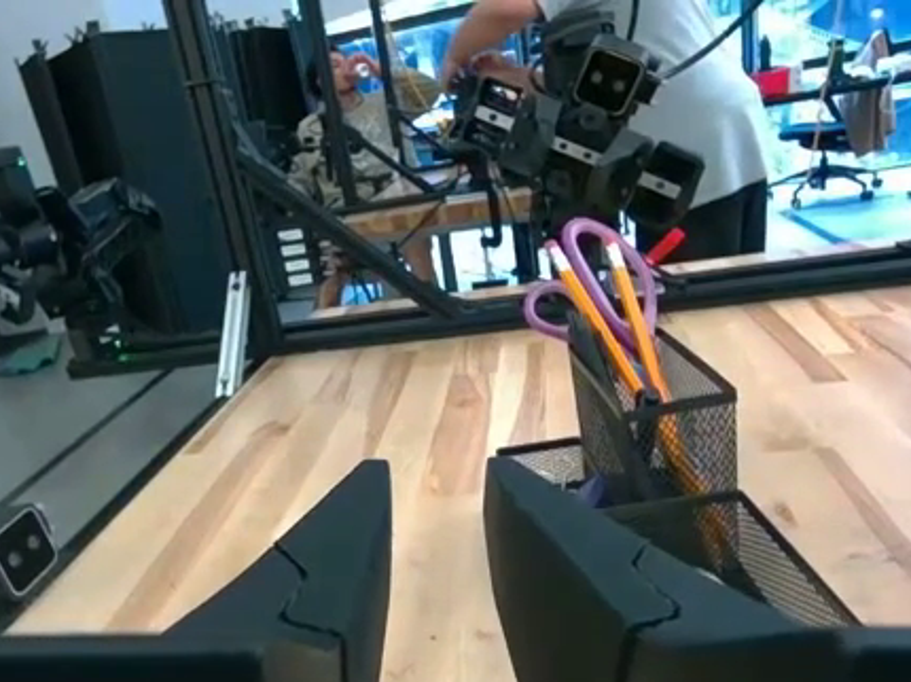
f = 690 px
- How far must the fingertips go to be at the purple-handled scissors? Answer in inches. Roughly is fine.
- 14 in
